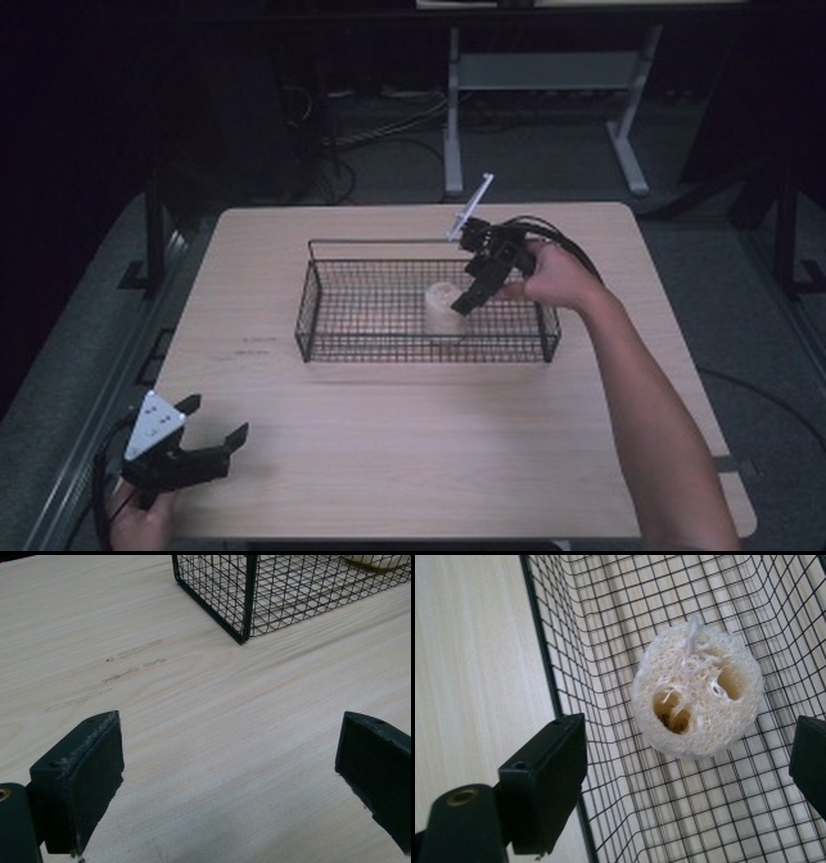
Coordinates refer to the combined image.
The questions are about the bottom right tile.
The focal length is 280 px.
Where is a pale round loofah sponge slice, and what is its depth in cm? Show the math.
Pixel: (698, 700)
Edge pixels: (675, 756), (718, 632)
Span in the image = √((718 − 675)² + (756 − 632)²) = 131 px
Real span ≈ 6.0 cm
Depth = focal length × real span / span in the image = 280 × 6.0 / 131 = 12.8 cm
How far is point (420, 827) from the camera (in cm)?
21.3
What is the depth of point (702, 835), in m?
0.195
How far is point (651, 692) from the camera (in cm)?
12.6
